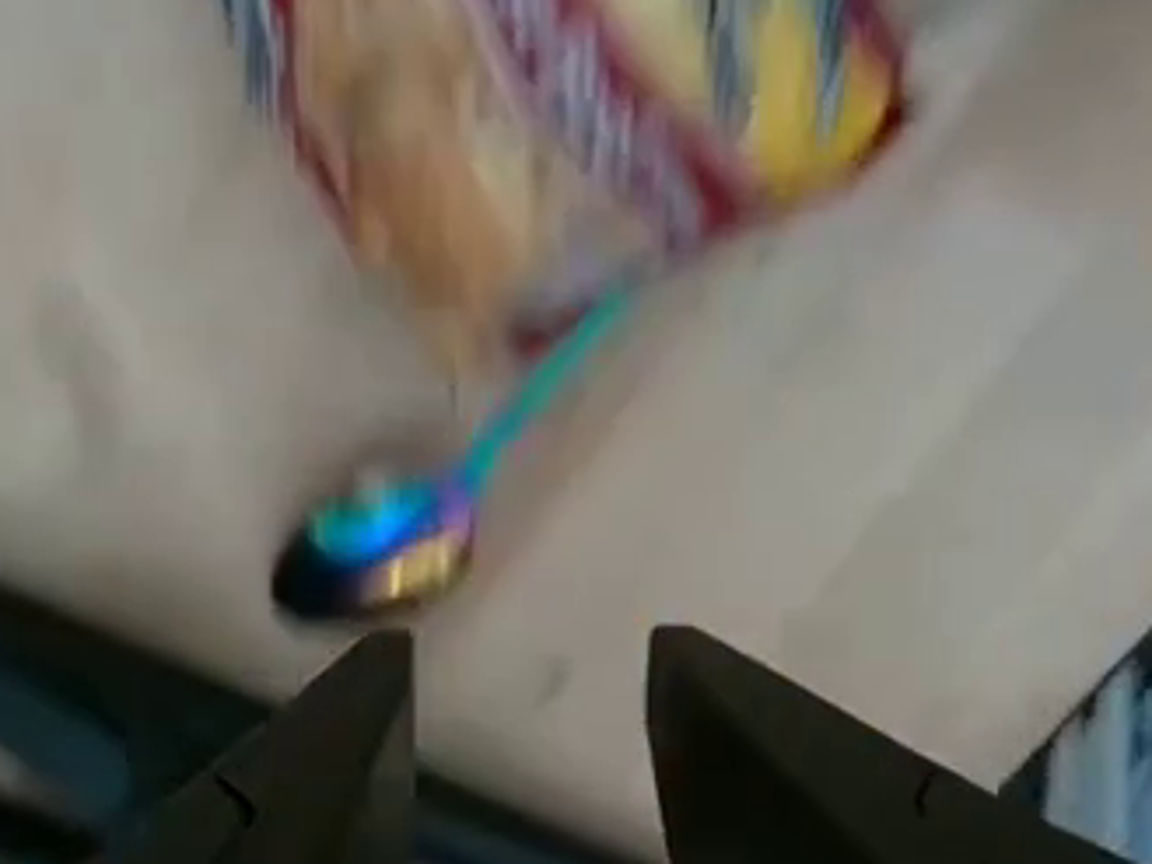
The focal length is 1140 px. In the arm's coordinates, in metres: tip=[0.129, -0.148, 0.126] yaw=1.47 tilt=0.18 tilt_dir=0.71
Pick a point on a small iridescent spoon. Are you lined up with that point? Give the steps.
Small iridescent spoon: pixel (379, 533)
Going straight down, the gripper lands at: (395, 297)
Error right in the picture ≈ -0.002 m
Error up in the picture ≈ -0.061 m
Picture right, in the arm's axes = (cos(yaw), sin(yaw)) = (cos(1.47), sin(1.47)) = (0.101, 0.995)
Picture up, in the arm's axes = (-sin(yaw), cos(yaw)) = (-0.995, 0.101)
Move = error right * picture right + error up * picture up = -0.002 * (0.101, 0.995) + (-0.061) * (-0.995, 0.101) = (0.060, -0.008) m
New position = tip + move = (0.129, -0.148) + (0.060, -0.008) = (0.189, -0.156) m
Distance to move = sqrt(0.060^2 + (-0.008)^2) = 0.061 m
Lined up (within 0.02 m)? 0.061 >= 0.02, so no
